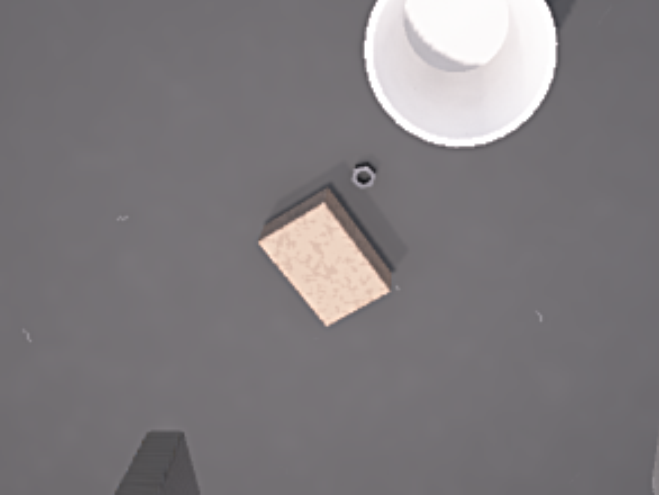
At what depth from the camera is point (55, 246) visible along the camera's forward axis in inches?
22.76

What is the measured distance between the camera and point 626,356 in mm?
575

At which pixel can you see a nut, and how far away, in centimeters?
(358,169), 52.6 centimeters

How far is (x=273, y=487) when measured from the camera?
0.66m

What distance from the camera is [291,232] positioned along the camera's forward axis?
1.737ft

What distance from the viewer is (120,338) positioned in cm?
60.6

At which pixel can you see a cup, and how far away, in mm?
(459, 48), 489 mm

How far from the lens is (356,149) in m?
0.53

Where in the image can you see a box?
(327, 257)
